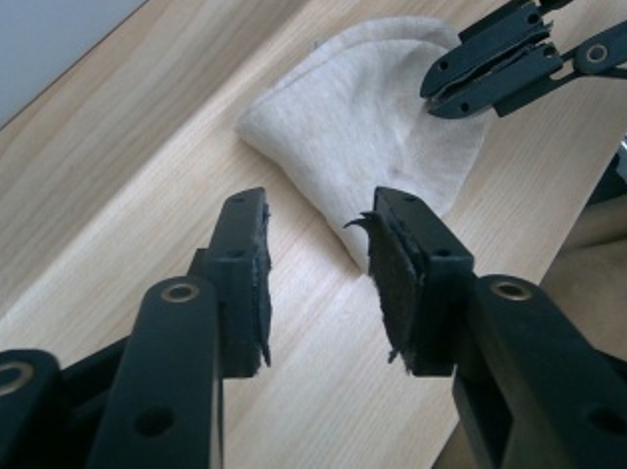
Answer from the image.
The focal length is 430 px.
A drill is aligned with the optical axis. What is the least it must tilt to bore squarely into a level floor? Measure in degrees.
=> 20 deg.
